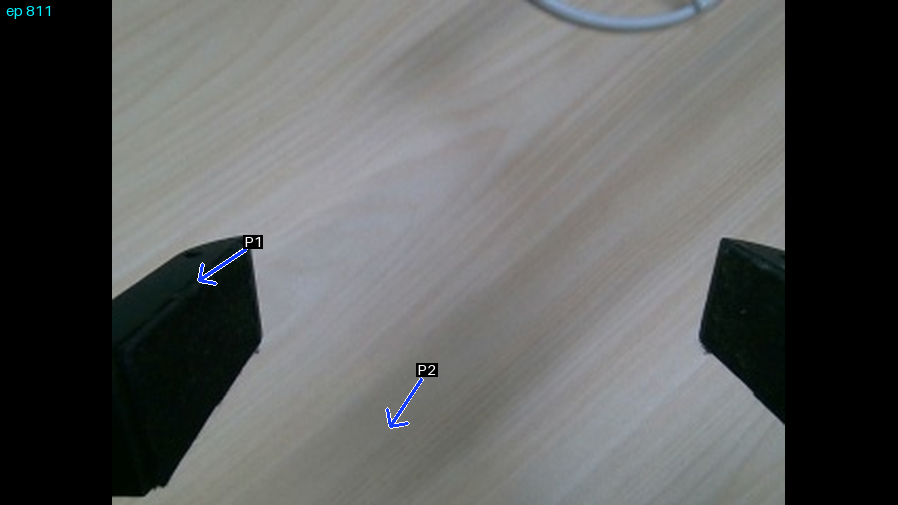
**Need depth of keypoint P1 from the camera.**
around 7.5 cm

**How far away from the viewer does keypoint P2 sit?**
around 17.9 cm

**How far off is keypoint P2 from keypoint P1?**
around 12.3 cm

